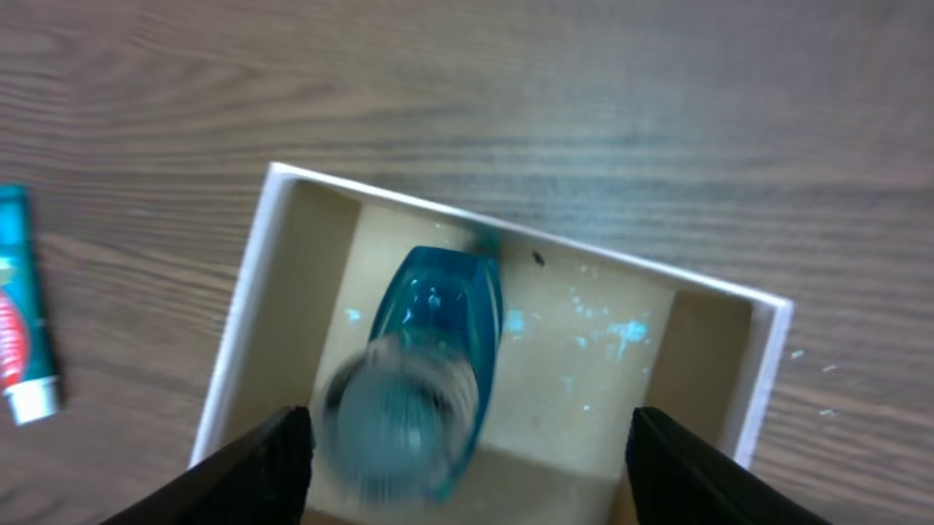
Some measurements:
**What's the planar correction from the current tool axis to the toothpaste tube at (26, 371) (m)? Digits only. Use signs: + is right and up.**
-0.26, -0.10

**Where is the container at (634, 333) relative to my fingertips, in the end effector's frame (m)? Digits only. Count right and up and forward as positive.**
0.09, -0.07, 0.15

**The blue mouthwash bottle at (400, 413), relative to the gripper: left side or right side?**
left

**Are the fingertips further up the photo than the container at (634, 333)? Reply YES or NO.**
NO

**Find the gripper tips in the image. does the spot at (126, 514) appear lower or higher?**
lower

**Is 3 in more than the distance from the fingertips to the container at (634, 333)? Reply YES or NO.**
NO

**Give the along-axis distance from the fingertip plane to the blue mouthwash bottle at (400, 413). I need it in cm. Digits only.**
3

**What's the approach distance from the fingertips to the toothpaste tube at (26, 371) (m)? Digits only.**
0.15

